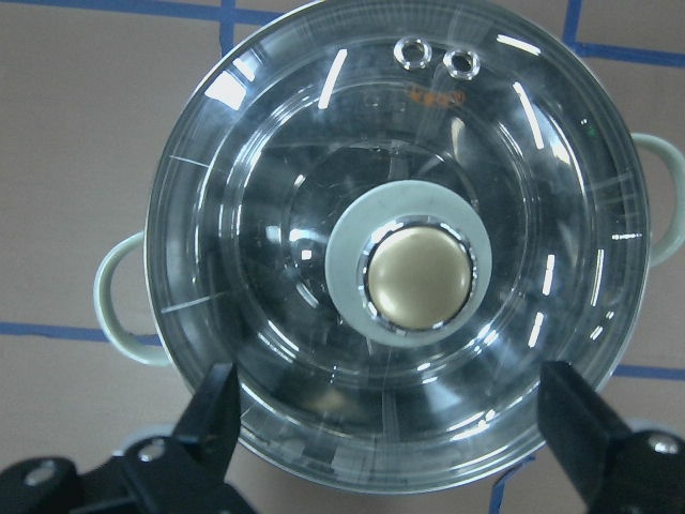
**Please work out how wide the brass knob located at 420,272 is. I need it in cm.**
3.8

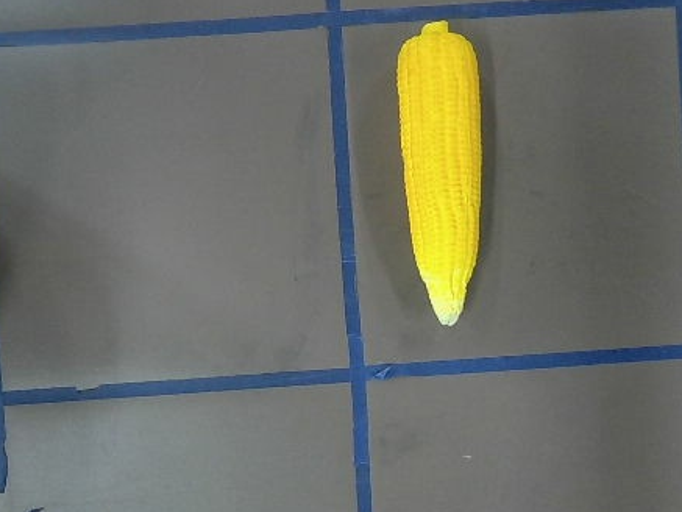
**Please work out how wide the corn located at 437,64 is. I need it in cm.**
4.6

